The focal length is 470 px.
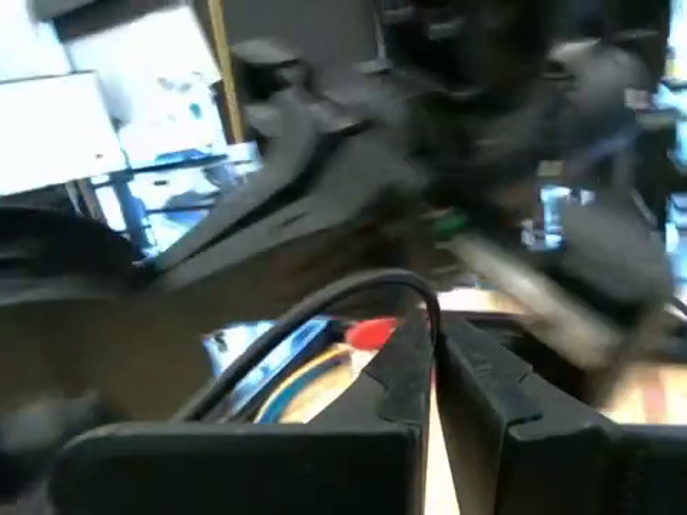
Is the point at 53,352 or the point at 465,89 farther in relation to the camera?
the point at 465,89

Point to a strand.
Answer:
[347,283]

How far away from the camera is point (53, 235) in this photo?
0.099 metres

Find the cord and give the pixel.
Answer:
(392, 276)

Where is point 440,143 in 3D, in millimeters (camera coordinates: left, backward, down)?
(-29, -136, -34)

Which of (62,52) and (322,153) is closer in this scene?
(322,153)

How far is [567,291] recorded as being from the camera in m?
0.110

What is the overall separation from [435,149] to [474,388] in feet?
0.277

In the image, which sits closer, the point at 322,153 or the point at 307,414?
the point at 322,153

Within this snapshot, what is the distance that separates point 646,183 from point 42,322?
85.4 centimetres

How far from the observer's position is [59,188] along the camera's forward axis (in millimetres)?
3997

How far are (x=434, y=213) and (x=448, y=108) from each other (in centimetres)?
3.3

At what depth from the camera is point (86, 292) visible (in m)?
0.098

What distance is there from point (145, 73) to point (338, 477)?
4464 mm

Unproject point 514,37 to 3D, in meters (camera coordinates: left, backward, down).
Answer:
(-0.046, -0.119, -0.059)

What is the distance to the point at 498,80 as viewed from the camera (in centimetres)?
12.6

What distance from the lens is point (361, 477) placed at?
35 millimetres

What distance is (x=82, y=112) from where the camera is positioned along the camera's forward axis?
4008 mm

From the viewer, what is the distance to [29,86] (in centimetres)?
377.3
